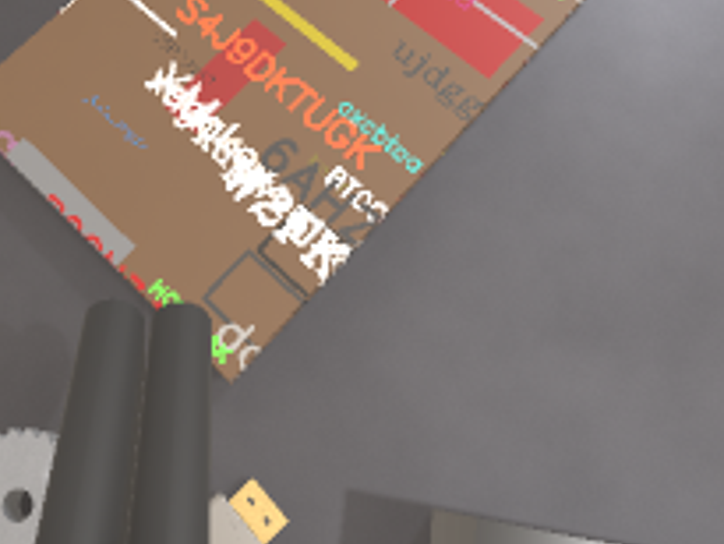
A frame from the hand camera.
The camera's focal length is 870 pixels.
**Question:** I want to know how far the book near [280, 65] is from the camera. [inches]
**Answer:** 10.6

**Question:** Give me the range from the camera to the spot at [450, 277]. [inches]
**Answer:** 10.7

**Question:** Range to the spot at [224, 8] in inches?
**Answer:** 10.7

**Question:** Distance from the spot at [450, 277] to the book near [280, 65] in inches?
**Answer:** 3.3

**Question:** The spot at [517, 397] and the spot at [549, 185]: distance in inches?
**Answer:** 2.5

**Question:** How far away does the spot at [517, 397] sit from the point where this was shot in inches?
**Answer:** 10.5

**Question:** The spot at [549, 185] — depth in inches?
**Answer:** 11.1

